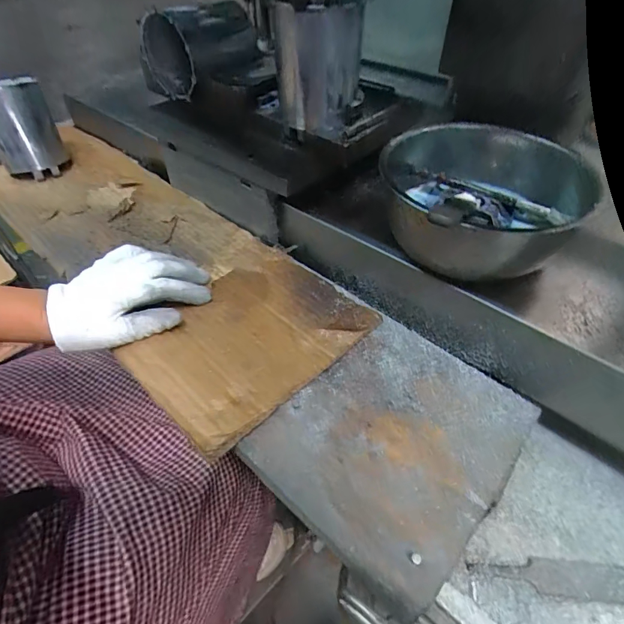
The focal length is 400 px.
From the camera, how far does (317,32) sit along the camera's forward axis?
0.38m

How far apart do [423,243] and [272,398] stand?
18.7 cm

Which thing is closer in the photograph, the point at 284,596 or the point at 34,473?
the point at 34,473

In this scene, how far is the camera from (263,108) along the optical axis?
47.3 centimetres

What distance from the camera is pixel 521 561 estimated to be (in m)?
0.32

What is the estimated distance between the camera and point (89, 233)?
514 millimetres

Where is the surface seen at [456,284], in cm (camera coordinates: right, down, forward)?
(13.2, -2.5, 36.7)

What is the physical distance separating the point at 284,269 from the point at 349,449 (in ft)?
0.73

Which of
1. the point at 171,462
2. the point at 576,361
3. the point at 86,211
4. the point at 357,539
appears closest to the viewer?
the point at 357,539

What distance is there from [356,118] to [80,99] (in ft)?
1.84

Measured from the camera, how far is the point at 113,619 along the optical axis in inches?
13.92

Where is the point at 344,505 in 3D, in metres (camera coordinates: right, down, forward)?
(0.023, 0.139, 0.287)

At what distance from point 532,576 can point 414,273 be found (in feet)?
0.87

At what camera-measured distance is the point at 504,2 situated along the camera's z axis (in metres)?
0.57

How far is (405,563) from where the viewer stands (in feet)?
0.85

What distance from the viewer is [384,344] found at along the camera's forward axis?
0.39m

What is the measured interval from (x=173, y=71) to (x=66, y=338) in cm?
39.0

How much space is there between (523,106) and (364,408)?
26.57 inches

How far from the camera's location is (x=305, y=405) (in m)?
0.34

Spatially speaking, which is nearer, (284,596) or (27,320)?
(27,320)

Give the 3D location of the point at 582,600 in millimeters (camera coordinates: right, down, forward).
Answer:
(203, 216, 301)

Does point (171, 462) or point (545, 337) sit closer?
point (545, 337)

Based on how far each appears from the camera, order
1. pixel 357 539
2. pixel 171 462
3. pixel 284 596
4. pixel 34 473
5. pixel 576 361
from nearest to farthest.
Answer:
pixel 357 539
pixel 576 361
pixel 34 473
pixel 171 462
pixel 284 596
